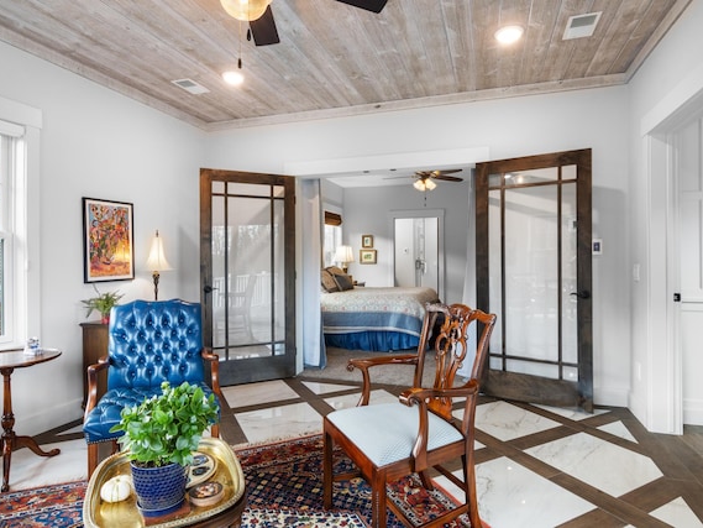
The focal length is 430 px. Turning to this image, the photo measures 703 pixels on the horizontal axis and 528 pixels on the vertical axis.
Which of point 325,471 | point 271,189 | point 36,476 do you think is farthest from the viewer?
point 271,189

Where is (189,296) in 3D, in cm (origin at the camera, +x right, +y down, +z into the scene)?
(-173, 34, 469)

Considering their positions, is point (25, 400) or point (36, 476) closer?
point (36, 476)

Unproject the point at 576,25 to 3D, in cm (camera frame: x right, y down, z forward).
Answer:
(145, -153, 274)

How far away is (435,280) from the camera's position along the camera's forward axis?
8670 mm

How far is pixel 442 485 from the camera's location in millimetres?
2362

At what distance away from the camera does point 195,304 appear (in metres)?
2.98

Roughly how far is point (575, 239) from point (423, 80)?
1.84 metres

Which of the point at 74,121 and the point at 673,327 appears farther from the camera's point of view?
the point at 74,121

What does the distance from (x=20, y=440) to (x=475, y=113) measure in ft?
13.7

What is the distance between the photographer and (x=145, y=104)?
4112mm

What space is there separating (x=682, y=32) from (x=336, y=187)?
681 cm

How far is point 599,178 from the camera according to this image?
3.58 meters

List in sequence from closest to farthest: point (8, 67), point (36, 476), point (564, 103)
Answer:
point (36, 476), point (8, 67), point (564, 103)

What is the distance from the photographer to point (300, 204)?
16.1ft

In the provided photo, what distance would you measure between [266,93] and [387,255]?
5444 mm

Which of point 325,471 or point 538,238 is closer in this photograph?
point 325,471

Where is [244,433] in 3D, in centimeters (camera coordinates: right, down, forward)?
(-76, 121, 312)

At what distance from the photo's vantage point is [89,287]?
3.60 m

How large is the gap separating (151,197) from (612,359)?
440cm

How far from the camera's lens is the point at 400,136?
4.23 metres

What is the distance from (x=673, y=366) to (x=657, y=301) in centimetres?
47

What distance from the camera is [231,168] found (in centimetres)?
483
